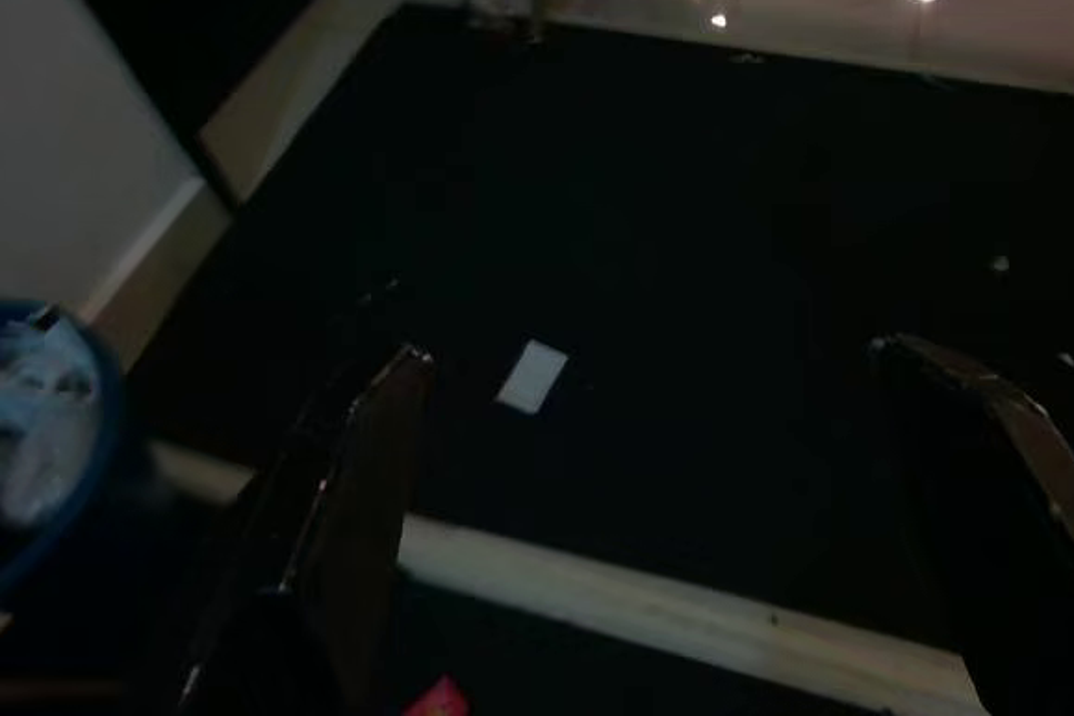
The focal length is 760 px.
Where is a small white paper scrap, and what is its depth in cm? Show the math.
Location: (525, 390)
Opposite edges: (515, 407), (549, 347)
Size in pixels = √((549 - 515)² + (407 - 347)²) = 69 px
Physical size ≈ 8.5 cm
Depth = focal length · physical size / size in pixels = 760 · 8.5 / 69 = 93.6 cm
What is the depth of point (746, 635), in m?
0.74
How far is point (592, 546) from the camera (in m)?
0.80
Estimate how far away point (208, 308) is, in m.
1.00
